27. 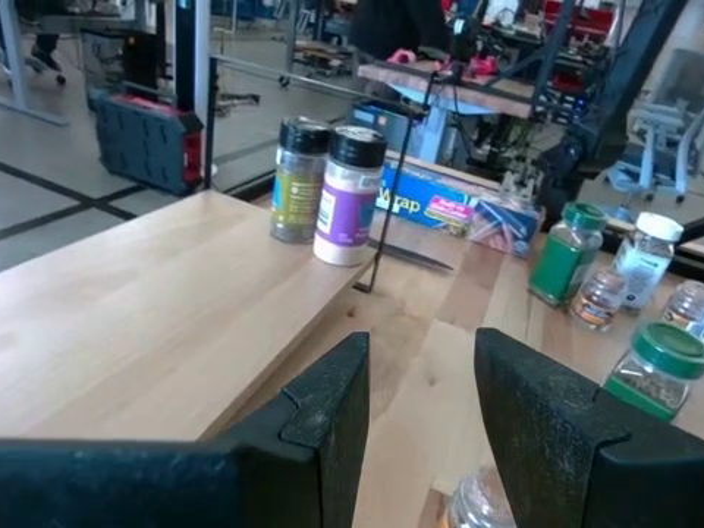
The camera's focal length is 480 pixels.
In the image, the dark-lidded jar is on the right.
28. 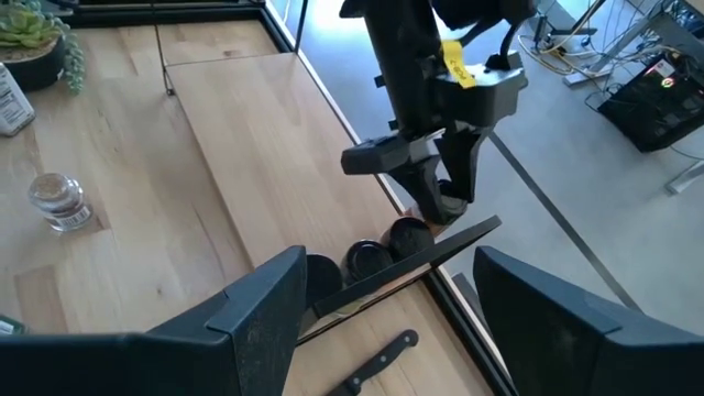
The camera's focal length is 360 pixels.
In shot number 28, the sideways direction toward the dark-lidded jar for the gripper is left.
